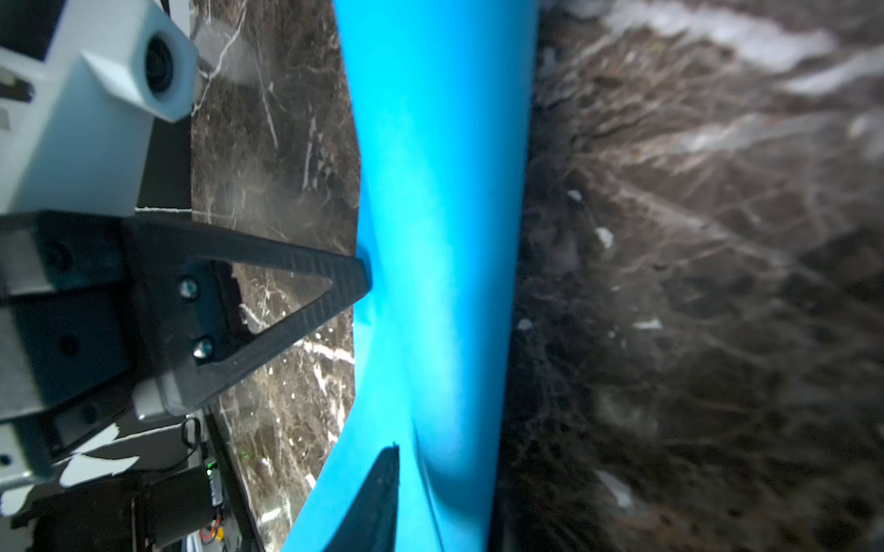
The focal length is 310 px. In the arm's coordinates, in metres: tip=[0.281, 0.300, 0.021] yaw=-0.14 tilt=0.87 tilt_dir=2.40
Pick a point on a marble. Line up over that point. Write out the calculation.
Marble: pixel (695, 409)
Going straight down, the gripper lands at: (438, 459)
Offset right in the picture: about 0.060 m
Offset up in the picture: about 0.029 m
Picture right, in the arm's axes = (cos(yaw), sin(yaw)) = (cos(-0.14), sin(-0.14)) = (0.990, -0.140)
Picture up, in the arm's axes = (-sin(yaw), cos(yaw)) = (0.140, 0.990)
Move = offset right * picture right + offset up * picture up = 0.060 * (0.990, -0.140) + 0.029 * (0.140, 0.990) = (0.063, 0.020) m
Goal = tip + move = (0.281, 0.300) + (0.063, 0.020) = (0.344, 0.320) m
Length of the move = sqrt(0.063^2 + 0.020^2) = 0.066 m
Lined up to begin with (within 0.02 m)? 0.066 >= 0.02, so no
